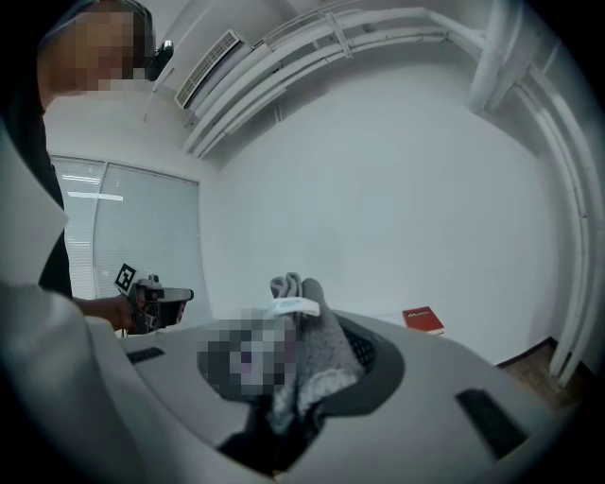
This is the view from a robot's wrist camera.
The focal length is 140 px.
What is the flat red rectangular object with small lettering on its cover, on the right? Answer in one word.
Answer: Book
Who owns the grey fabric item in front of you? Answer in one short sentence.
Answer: I can't tell from the photo who owns it.
What's the as-the-crow-flies distance from the spot near (317, 339) to the surface at (272, 206)? Use centimetres. Just the number.
Answer: 125.2
Given the surface at (226, 302) and the surface at (272, 206), return the one closer to the camera.
Answer: surface at (272, 206)
Can you tell me whether the surface at (396, 159) or the spot near (317, 339) is closer to the camera?
Answer: spot near (317, 339)
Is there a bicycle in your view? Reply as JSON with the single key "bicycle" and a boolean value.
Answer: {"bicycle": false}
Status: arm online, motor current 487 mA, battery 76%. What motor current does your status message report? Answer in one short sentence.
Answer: The reported motor current is 487 mA.
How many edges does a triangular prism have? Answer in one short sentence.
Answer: A triangular prism has nine edges.
